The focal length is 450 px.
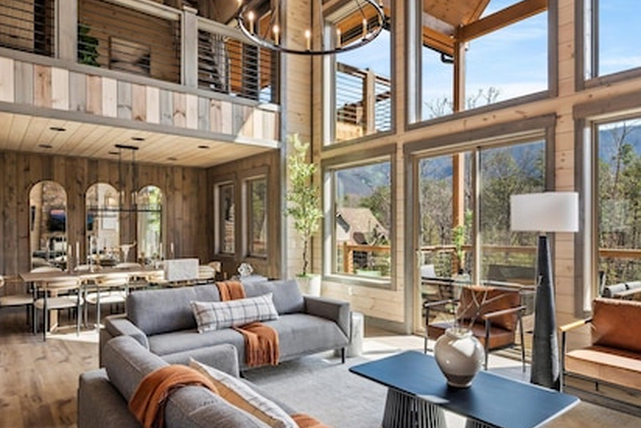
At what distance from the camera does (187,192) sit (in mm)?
8828

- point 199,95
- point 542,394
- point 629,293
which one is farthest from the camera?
point 199,95

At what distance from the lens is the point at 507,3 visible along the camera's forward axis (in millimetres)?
4924

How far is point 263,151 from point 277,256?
1.59m

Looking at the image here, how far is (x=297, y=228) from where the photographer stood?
6.64 m

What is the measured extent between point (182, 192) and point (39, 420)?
19.6 ft

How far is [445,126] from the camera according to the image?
5.17m

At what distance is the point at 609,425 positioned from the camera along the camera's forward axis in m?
2.96

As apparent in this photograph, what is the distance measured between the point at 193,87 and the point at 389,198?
2.83 metres

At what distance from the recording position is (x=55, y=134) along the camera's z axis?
229 inches

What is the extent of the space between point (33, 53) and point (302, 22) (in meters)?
3.76

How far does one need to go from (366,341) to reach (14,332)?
14.4ft

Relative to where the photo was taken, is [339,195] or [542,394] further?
[339,195]

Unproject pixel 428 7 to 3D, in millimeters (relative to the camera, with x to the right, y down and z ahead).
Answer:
(1380, -2614, 5811)

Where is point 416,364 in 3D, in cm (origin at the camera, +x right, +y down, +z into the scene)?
(64, 101, 297)

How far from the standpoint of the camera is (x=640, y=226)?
373 centimetres

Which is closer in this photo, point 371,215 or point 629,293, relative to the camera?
point 629,293

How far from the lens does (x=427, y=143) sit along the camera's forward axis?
17.6 feet

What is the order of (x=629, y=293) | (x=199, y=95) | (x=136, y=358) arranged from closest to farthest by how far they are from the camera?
(x=136, y=358) < (x=629, y=293) < (x=199, y=95)

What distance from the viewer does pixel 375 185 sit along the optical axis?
620 cm

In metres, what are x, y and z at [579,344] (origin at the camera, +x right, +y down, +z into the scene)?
(2.32, 1.17, 3.93)

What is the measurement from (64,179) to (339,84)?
4.74 meters

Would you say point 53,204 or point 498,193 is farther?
point 53,204
